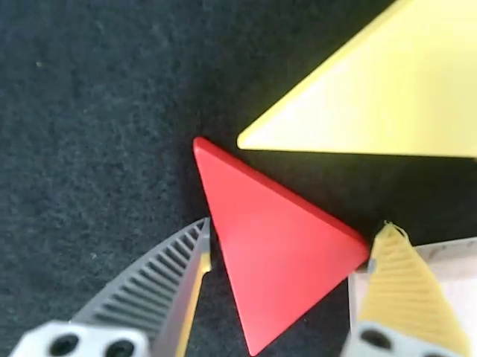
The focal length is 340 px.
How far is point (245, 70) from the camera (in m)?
0.088
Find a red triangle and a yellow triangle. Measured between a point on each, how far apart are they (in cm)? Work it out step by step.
Red triangle: at (268, 253), depth ≈ 10.7 cm
Yellow triangle: at (387, 97), depth ≈ 7.5 cm
Gap in the image plane ≈ 4.7 cm
Depth gap = 10.7 - 7.5 = 3.2 cm
Distance = √(gap in the image plane² + depth gap²) = √(4.7² + 3.2²) = 5.7 cm
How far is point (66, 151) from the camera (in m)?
0.099
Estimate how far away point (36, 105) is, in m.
0.093
